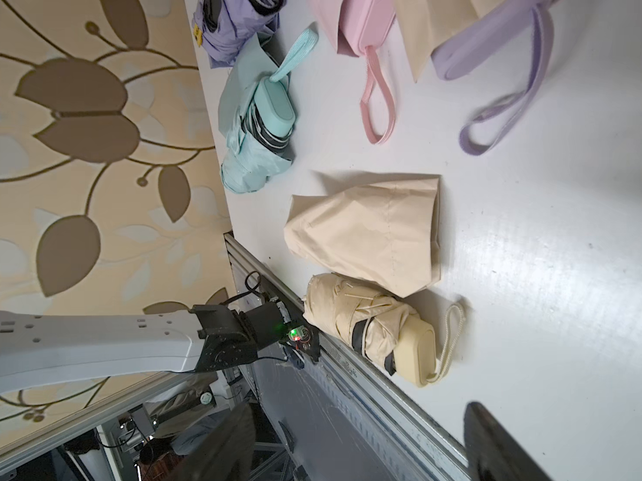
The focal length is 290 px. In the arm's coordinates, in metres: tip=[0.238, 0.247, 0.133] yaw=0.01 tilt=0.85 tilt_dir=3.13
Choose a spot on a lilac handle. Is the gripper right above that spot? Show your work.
Lilac handle: at (491, 50)
Where the gripper would land: (521, 282)
Error right in the image ~ -0.032 m
Error up in the image ~ 0.109 m
Image right, in the arm's axes = (cos(yaw), sin(yaw)) = (cos(0.01), sin(0.01)) = (1.000, 0.010)
Image up, in the arm's axes = (-sin(yaw), cos(yaw)) = (-0.010, 1.000)
Move = error right * image right + error up * image up = -0.032 * (1.000, 0.010) + 0.109 * (-0.010, 1.000) = (-0.033, 0.109) m
Target = tip + move = (0.238, 0.247) + (-0.033, 0.109) = (0.205, 0.356) m
Length of the move = sqrt((-0.033)**2 + 0.109**2) = 0.114 m
Lined up (within 0.02 m)? 0.114 >= 0.02, so no
